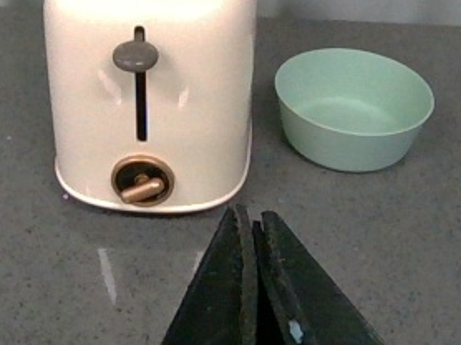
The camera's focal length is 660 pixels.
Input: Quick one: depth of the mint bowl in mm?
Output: Roughly 558 millimetres.
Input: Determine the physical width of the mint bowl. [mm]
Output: Roughly 115 millimetres.
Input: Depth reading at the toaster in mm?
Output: Roughly 353 millimetres.
